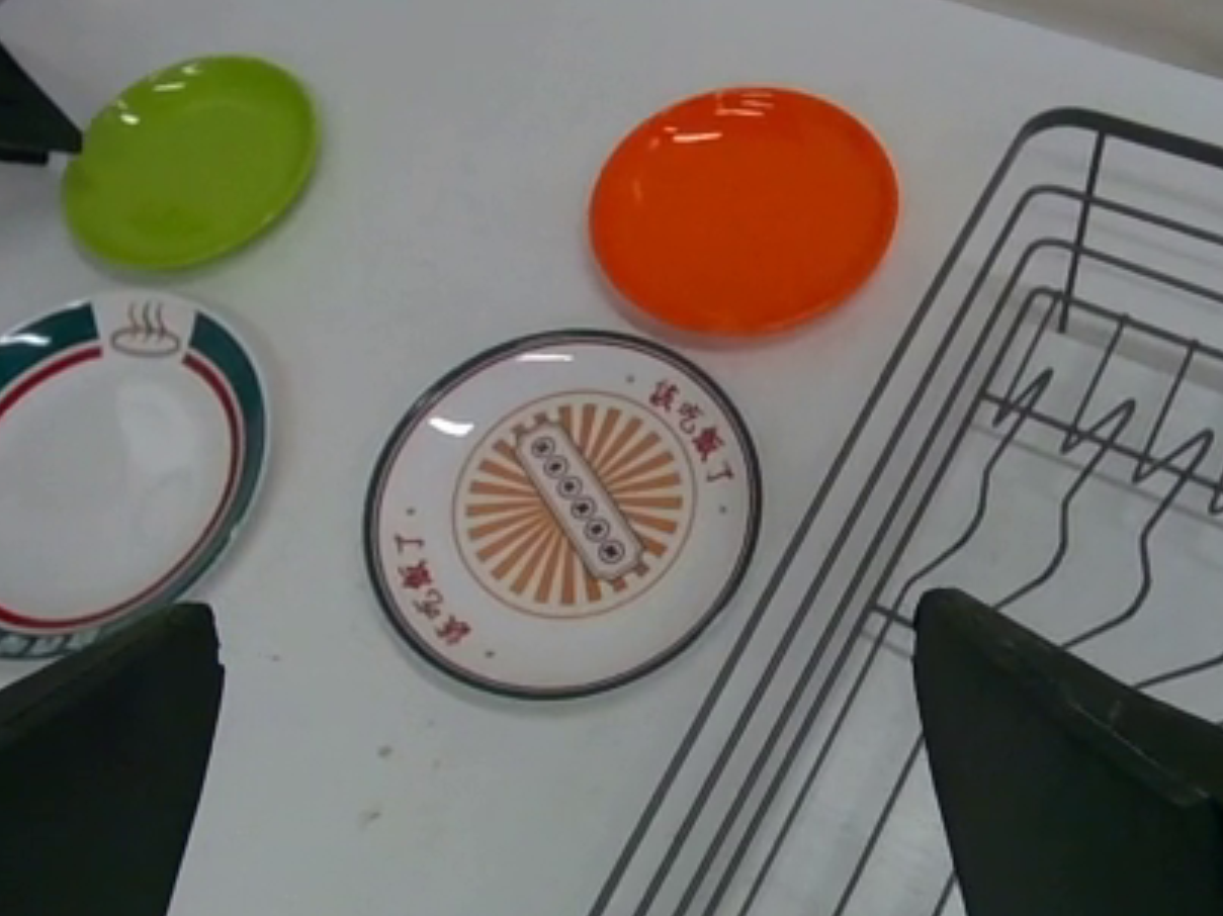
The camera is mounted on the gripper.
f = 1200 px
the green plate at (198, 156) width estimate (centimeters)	15
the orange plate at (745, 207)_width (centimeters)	15
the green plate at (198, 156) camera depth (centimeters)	68
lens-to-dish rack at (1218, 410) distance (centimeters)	52
